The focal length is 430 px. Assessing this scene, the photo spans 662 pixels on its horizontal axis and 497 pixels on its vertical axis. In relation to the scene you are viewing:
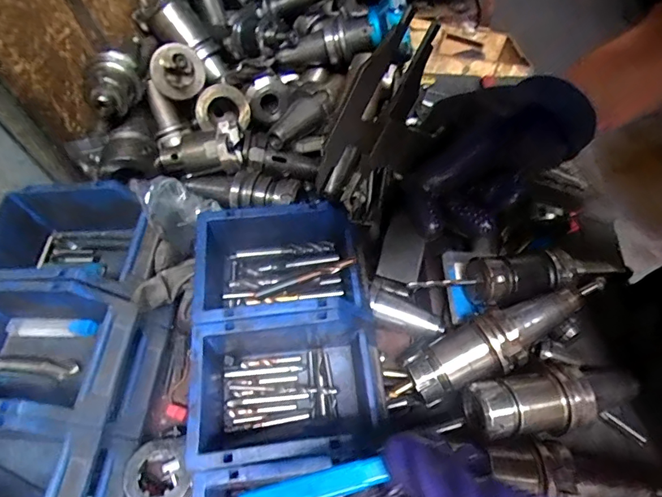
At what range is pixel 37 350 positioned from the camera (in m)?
0.40

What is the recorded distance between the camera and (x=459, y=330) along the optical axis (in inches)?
16.01

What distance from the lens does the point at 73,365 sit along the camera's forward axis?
0.39 meters

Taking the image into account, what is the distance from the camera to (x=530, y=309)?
0.40 meters

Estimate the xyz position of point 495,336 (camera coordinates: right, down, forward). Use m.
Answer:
(0.150, 0.080, 0.394)

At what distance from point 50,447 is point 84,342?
0.09m

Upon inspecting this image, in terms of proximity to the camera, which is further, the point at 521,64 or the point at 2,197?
the point at 521,64

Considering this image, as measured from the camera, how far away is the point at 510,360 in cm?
38.5

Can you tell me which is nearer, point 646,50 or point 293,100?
point 646,50

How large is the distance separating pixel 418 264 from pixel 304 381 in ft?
0.58

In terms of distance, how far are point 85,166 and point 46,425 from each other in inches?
10.84

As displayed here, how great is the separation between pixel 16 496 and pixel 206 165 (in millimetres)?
338

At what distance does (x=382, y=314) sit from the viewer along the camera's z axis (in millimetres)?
438

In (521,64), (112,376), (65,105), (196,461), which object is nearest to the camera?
(196,461)

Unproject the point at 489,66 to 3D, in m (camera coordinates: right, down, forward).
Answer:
(0.459, -0.528, 1.255)

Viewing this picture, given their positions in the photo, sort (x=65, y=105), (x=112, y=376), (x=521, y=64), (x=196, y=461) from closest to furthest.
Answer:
(x=196, y=461) → (x=112, y=376) → (x=65, y=105) → (x=521, y=64)

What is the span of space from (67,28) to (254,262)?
33.1cm

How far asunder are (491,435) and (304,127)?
375mm

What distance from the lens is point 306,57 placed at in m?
0.57

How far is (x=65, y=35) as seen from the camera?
1.538ft

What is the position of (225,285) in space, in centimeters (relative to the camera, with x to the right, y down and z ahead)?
(-10.3, 3.6, 42.4)

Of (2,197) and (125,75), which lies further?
(125,75)

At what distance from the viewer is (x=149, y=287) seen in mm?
398
